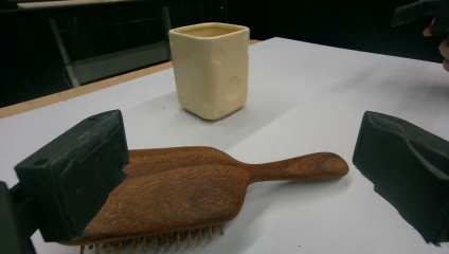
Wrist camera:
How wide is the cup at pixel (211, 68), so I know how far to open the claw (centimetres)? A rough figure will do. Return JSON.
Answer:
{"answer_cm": 10}
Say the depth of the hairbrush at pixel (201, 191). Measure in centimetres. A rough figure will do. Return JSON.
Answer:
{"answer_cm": 16}
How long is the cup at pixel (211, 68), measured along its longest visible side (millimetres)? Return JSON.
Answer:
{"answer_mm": 141}
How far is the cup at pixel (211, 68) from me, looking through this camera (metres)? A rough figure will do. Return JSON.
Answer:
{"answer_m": 0.26}
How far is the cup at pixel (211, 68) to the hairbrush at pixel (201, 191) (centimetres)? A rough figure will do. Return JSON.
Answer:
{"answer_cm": 15}
